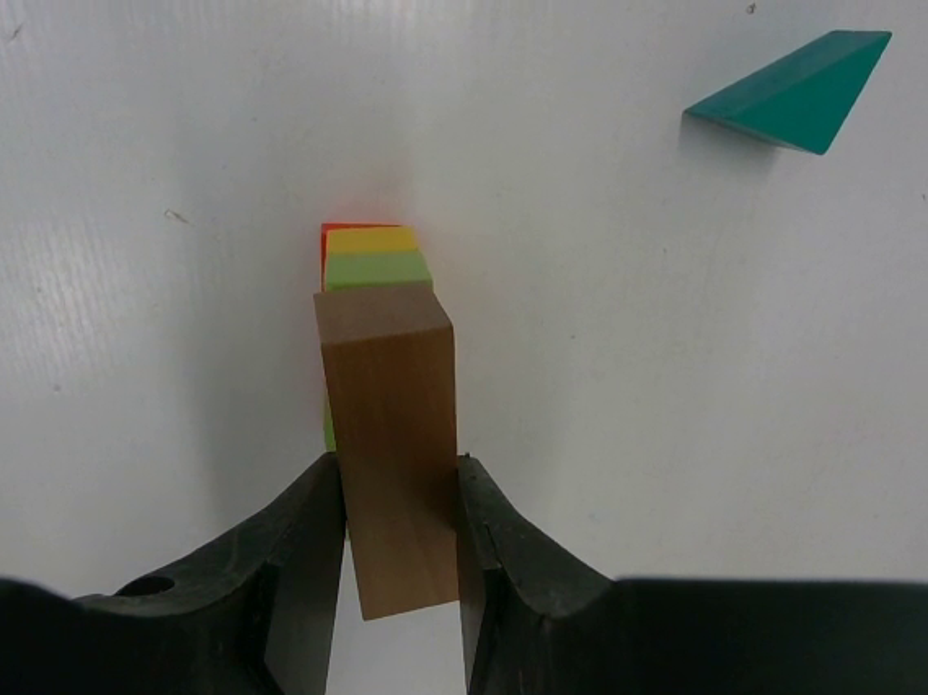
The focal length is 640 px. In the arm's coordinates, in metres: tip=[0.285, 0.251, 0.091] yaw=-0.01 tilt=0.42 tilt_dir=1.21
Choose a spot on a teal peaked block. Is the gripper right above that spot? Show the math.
Teal peaked block: pixel (793, 105)
Going straight down, the gripper lands at: (400, 469)
Gap right in the image: about 0.115 m
Gap up in the image: about 0.075 m
Image right, in the arm's axes = (cos(yaw), sin(yaw)) = (cos(-0.01), sin(-0.01)) = (1.000, -0.010)
Image up, in the arm's axes = (-sin(yaw), cos(yaw)) = (0.010, 1.000)
Move = gap right * image right + gap up * image up = 0.115 * (1.000, -0.010) + 0.075 * (0.010, 1.000) = (0.116, 0.074) m
New position = tip + move = (0.285, 0.251) + (0.116, 0.074) = (0.401, 0.325) m
Length of the move = sqrt(0.116^2 + 0.074^2) = 0.138 m
Lined up (within 0.02 m)? 0.138 >= 0.02, so no
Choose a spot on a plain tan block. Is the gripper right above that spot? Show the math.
Plain tan block: pixel (387, 335)
Going straight down, the gripper lands at: (400, 469)
Gap right in the image: about -0.003 m
Gap up in the image: about 0.040 m
Image right, in the arm's axes = (cos(yaw), sin(yaw)) = (cos(-0.01), sin(-0.01)) = (1.000, -0.010)
Image up, in the arm's axes = (-sin(yaw), cos(yaw)) = (0.010, 1.000)
Move = gap right * image right + gap up * image up = -0.003 * (1.000, -0.010) + 0.040 * (0.010, 1.000) = (-0.003, 0.040) m
New position = tip + move = (0.285, 0.251) + (-0.003, 0.040) = (0.282, 0.291) m
Length of the move = sqrt((-0.003)^2 + 0.040^2) = 0.040 m
Lined up (within 0.02 m)? 0.040 >= 0.02, so no
